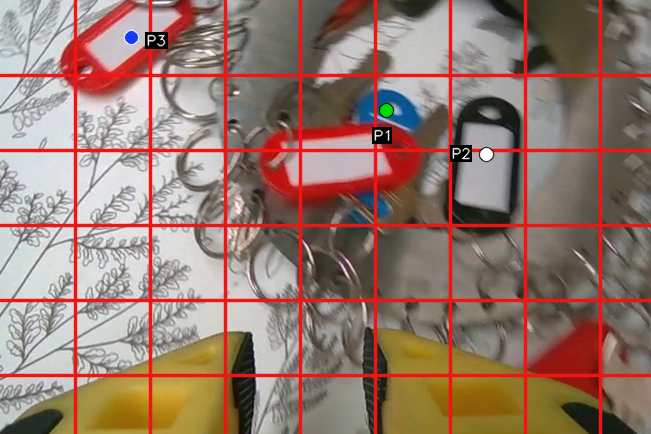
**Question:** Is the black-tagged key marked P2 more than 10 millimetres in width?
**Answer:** yes

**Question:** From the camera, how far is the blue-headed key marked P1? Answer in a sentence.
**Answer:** Relative to the camera, the blue-headed key marked P1 sits at a depth of 159 millimetres.

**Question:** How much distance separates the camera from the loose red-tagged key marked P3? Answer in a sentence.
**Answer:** The depth of the loose red-tagged key marked P3 is 162 millimetres.

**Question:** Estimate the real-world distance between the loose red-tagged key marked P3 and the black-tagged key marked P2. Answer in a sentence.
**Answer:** distance from the loose red-tagged key marked P3 to the black-tagged key marked P2 is roughly 122 millimetres

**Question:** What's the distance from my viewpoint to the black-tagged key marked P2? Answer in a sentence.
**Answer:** Measured from the camera, the black-tagged key marked P2 is 156 millimetres away.

